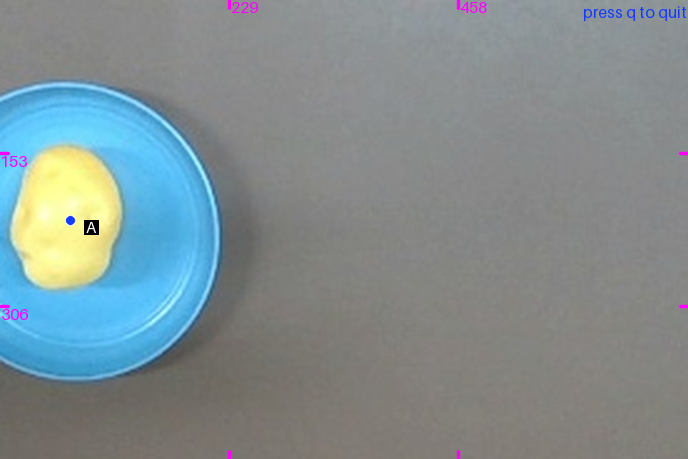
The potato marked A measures 2.6 inches across.
